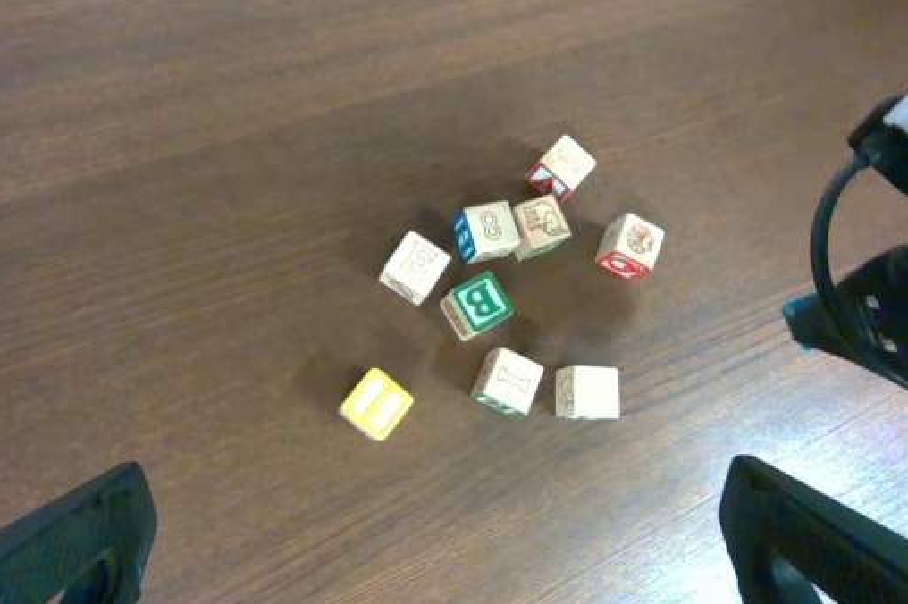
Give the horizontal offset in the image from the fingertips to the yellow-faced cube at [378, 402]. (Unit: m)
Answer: 0.035 meters left.
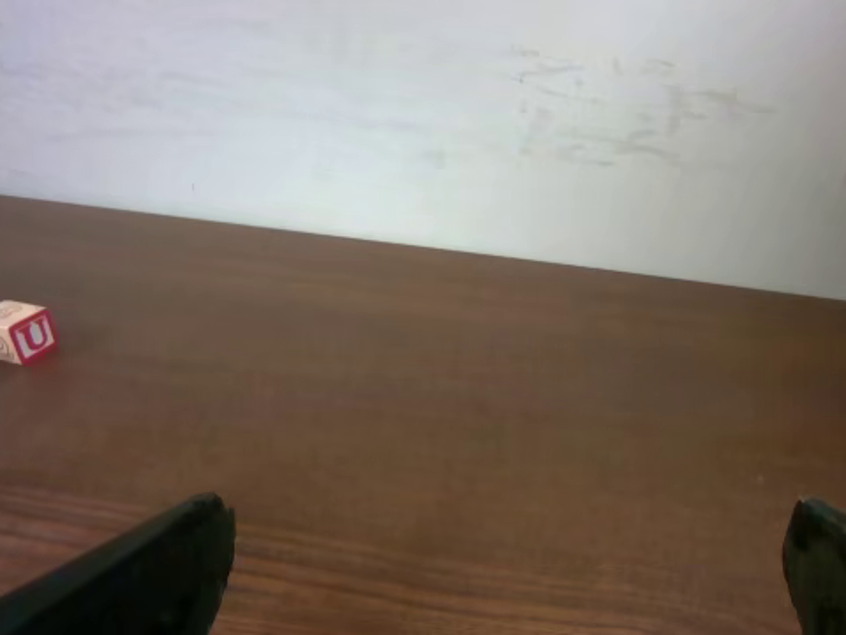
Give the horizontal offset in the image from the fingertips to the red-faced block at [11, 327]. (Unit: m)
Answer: 0.323 meters left.
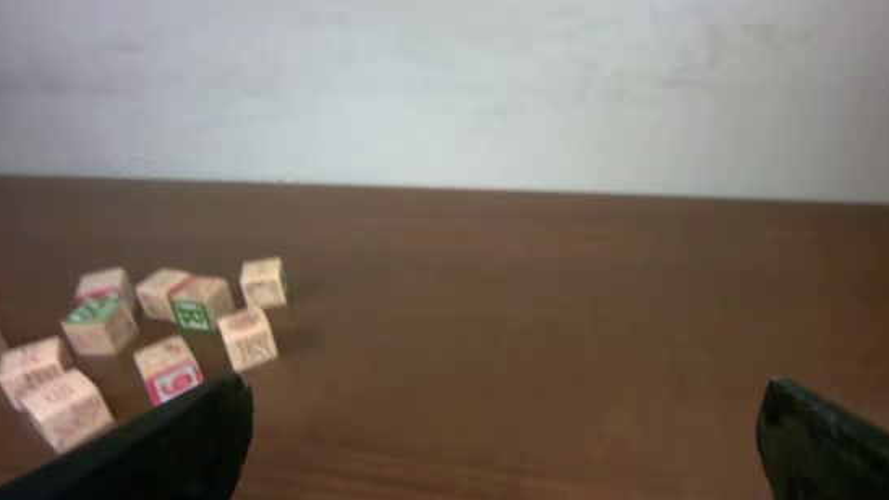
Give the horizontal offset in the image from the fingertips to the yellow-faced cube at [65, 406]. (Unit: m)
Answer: 0.262 meters left.
